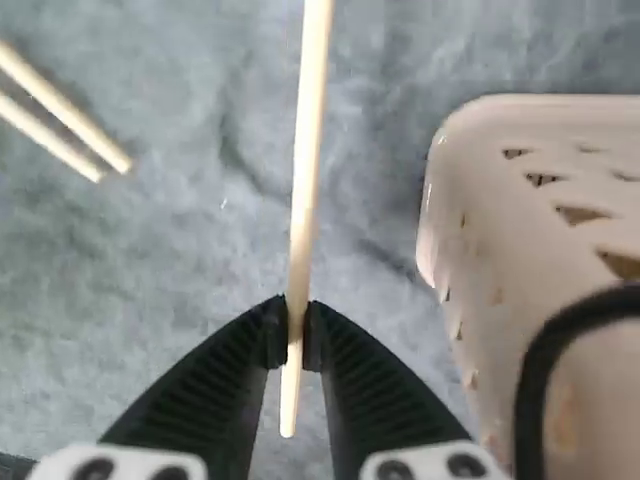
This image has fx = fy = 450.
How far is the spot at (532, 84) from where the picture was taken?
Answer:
~13.8 cm.
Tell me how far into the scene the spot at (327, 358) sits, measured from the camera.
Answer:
~10.7 cm.
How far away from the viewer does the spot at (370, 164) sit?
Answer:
~15.2 cm.
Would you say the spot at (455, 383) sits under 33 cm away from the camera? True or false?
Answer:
True.
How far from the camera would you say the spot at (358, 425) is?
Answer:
~8.6 cm.
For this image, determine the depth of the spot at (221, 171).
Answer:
~15.5 cm.
